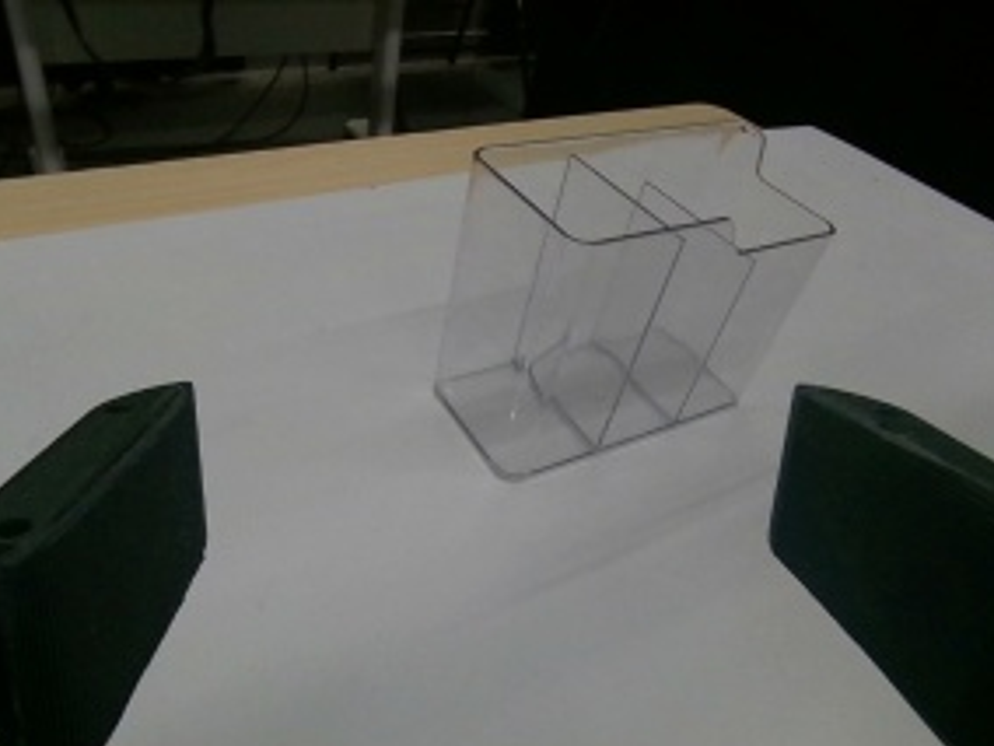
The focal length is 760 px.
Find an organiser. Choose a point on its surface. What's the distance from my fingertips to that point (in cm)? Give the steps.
Where the fingertips would meet: pixel (505, 471), depth ~ 11.4 cm
Organiser: pixel (638, 253), depth ~ 22.4 cm
Forward = object depth - fingertip depth = 22.4 - 11.4 = 11.0 cm
Right of the fingertips ~ 4.9 cm
Down from the fingertips ~ -5.7 cm
Straight-line distance = sqrt(forward**2 + right**2 + down**2) = sqrt(11.0**2 + 4.9**2 + (-5.7)**2) = 13.3 cm
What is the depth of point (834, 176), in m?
0.53
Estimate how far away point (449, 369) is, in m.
0.29
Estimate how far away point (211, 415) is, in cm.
28.4
